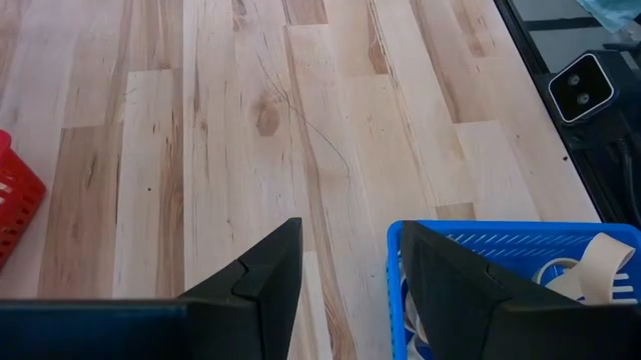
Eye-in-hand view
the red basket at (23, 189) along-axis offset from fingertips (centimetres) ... 8.9
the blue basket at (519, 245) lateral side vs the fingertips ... right
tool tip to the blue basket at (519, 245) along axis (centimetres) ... 7.8
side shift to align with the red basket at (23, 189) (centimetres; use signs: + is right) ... -19.6
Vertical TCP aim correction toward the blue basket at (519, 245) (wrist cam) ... down
